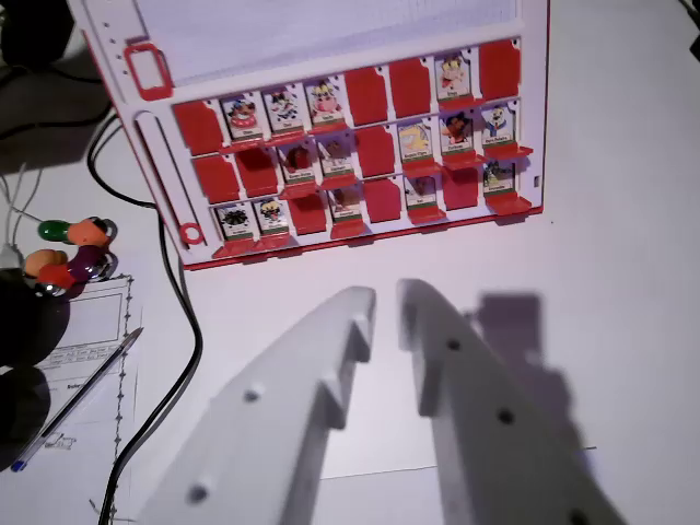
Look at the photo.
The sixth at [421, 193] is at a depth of 0.306 metres.
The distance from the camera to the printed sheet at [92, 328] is 0.330 metres.
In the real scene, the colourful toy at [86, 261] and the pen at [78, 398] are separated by 0.114 metres, point to point.
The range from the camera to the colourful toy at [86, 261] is 0.333 metres.
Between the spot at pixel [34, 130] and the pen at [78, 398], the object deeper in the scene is the spot at pixel [34, 130].
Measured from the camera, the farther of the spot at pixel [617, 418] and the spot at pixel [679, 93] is the spot at pixel [679, 93].
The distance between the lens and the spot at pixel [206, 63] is 0.264 metres.
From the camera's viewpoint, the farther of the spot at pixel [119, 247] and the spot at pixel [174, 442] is the spot at pixel [119, 247].
